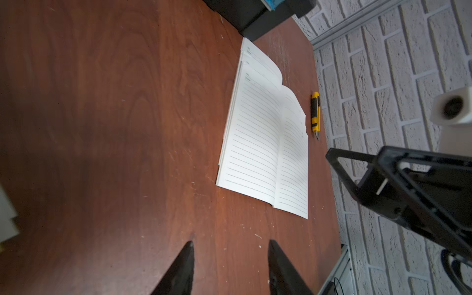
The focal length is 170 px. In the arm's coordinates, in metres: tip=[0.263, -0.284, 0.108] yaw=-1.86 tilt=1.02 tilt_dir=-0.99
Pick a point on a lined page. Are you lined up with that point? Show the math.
Lined page: pixel (248, 168)
Spot straight below the gripper: (160, 225)
Error right in the image ≈ 0.129 m
Error up in the image ≈ 0.064 m
Image right, in the arm's axes = (cos(yaw), sin(yaw)) = (cos(-1.86), sin(-1.86)) = (-0.285, -0.958)
Image up, in the arm's axes = (-sin(yaw), cos(yaw)) = (0.958, -0.285)
Move = error right * image right + error up * image up = 0.129 * (-0.285, -0.958) + 0.064 * (0.958, -0.285) = (0.025, -0.142) m
New position = tip + move = (0.263, -0.284) + (0.025, -0.142) = (0.288, -0.426) m
Length of the move = sqrt(0.025^2 + (-0.142)^2) = 0.144 m
Lined up (within 0.02 m)? 0.144 >= 0.02, so no
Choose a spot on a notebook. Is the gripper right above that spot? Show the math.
Notebook: pixel (263, 164)
Spot straight below the gripper: (160, 225)
Error right in the image ≈ 0.169 m
Error up in the image ≈ 0.075 m
Image right, in the arm's axes = (cos(yaw), sin(yaw)) = (cos(-1.86), sin(-1.86)) = (-0.285, -0.958)
Image up, in the arm's axes = (-sin(yaw), cos(yaw)) = (0.958, -0.285)
Move = error right * image right + error up * image up = 0.169 * (-0.285, -0.958) + 0.075 * (0.958, -0.285) = (0.024, -0.183) m
New position = tip + move = (0.263, -0.284) + (0.024, -0.183) = (0.287, -0.467) m
Length of the move = sqrt(0.024^2 + (-0.183)^2) = 0.185 m
Lined up (within 0.02 m)? 0.185 >= 0.02, so no
